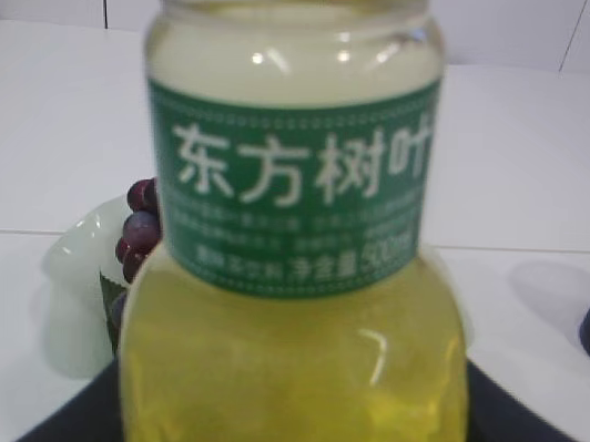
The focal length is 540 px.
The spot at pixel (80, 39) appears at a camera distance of 80 centimeters.
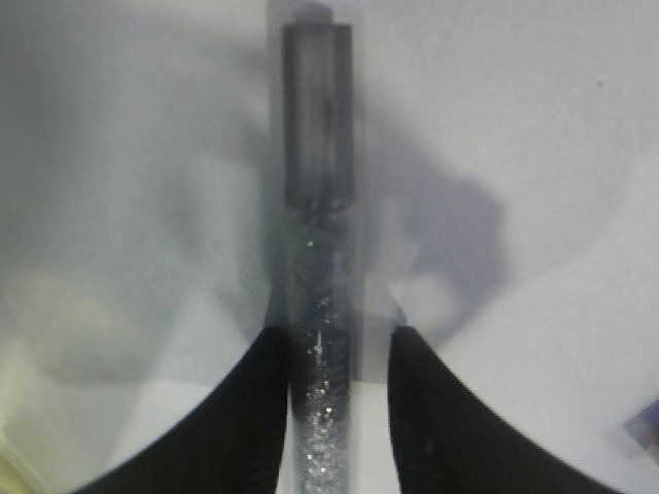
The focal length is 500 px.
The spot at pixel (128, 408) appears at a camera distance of 12 centimeters.
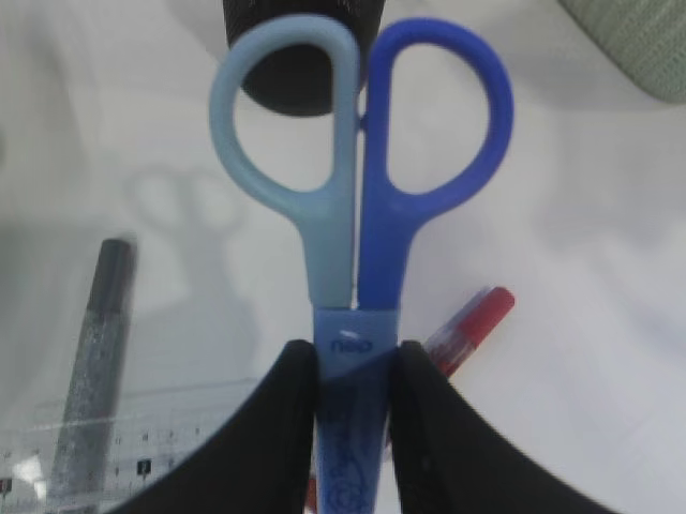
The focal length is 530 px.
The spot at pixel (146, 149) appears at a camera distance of 27 centimeters.
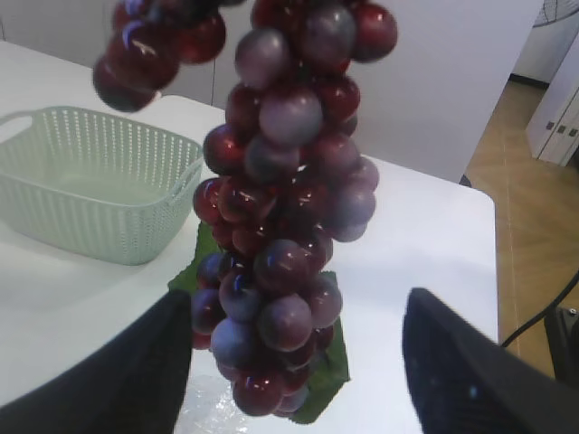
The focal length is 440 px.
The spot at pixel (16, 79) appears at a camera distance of 76 centimeters.
